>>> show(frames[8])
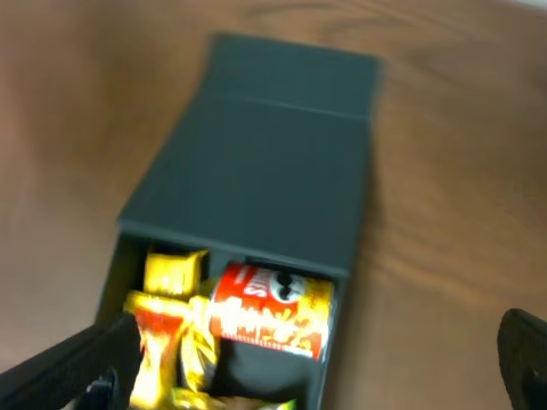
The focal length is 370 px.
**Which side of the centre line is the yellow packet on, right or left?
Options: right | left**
left

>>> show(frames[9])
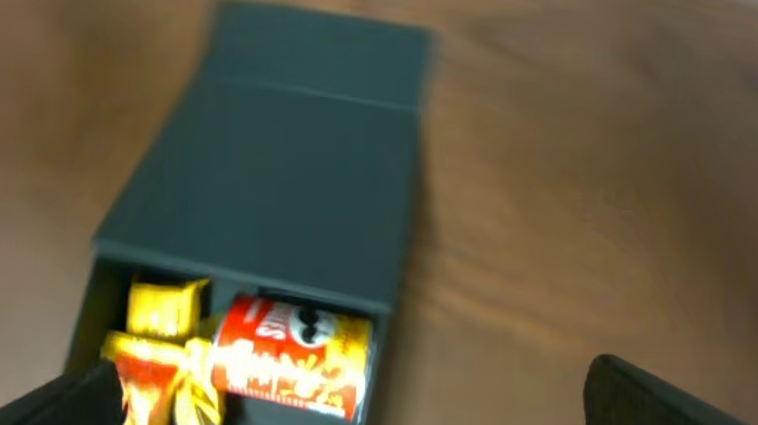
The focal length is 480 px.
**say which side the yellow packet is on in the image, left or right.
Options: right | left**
left

